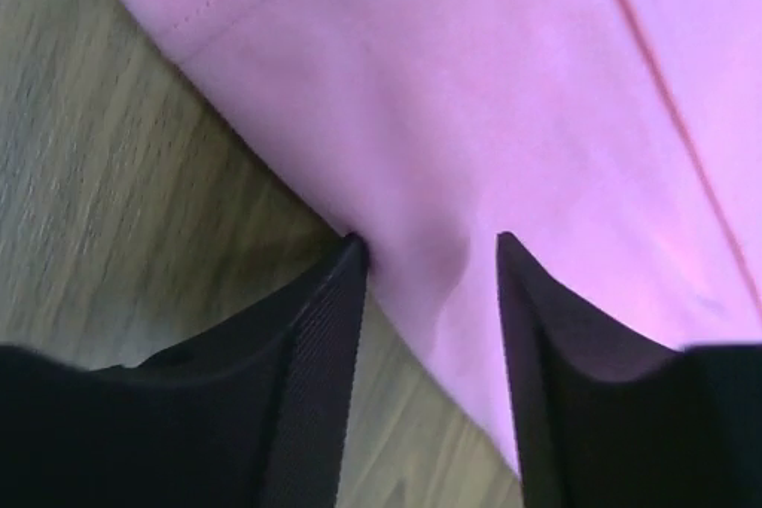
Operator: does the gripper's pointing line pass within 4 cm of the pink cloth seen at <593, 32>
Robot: no
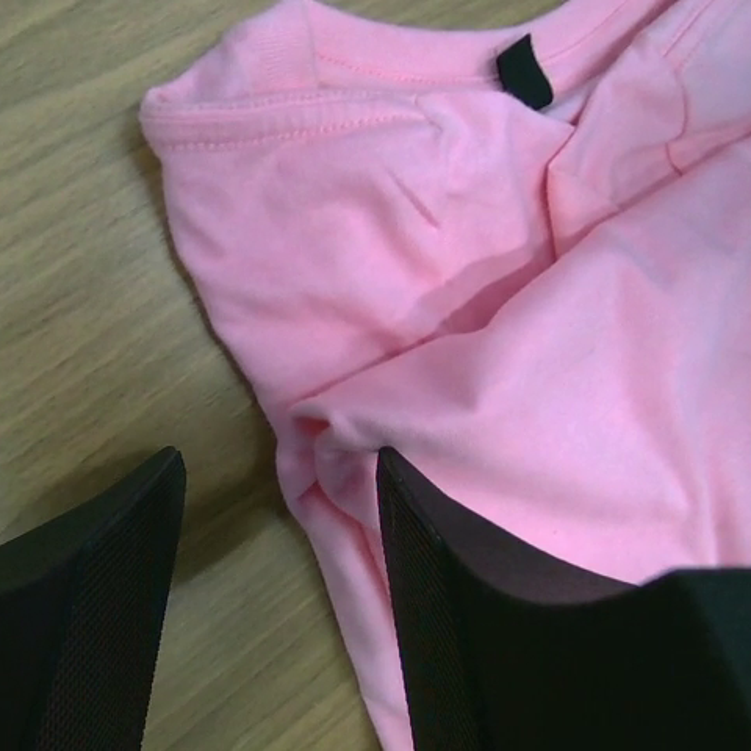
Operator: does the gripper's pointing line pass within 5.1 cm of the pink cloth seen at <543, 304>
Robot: no
